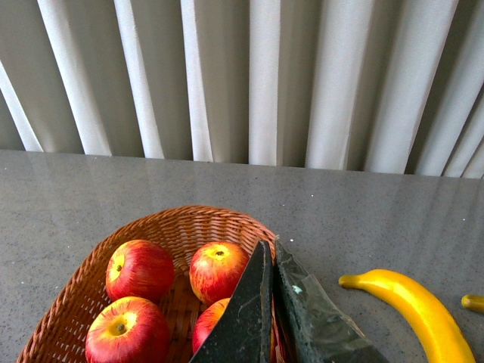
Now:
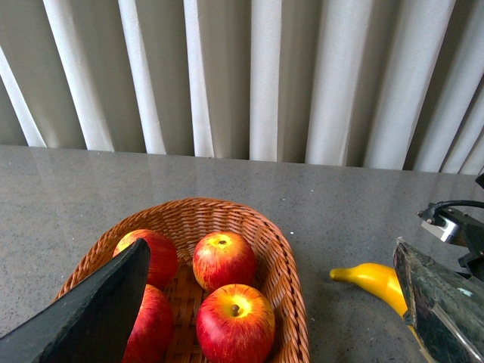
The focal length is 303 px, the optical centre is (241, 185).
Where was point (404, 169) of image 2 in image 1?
[406, 173]
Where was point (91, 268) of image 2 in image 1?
[84, 280]
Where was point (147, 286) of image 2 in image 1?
[142, 300]
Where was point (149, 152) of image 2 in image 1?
[147, 156]
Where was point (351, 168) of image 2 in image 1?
[352, 172]
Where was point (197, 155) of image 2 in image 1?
[195, 159]
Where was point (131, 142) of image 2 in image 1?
[128, 146]
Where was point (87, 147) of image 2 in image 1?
[84, 151]
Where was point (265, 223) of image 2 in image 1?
[263, 232]
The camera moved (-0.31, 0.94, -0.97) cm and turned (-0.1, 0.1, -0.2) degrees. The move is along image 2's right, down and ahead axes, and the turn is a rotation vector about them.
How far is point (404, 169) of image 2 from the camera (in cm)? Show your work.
Same point in image 1: (406, 173)
Lens distortion: small
Corrected for the turn = (406, 173) rotated by (0.1, -0.1, 0.2) degrees = (405, 173)
Shift in y = 173 − 169 = 4 px, too small to triangulate
Estimated depth ≈ 67.1 cm
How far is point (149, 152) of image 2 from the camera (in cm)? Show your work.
Same point in image 1: (147, 156)
Lens distortion: small
Corrected for the turn = (147, 156) rotated by (0.1, -0.1, 0.2) degrees = (147, 155)
Shift in y = 155 − 152 = 3 px, too small to triangulate
Estimated depth ≈ 71.4 cm
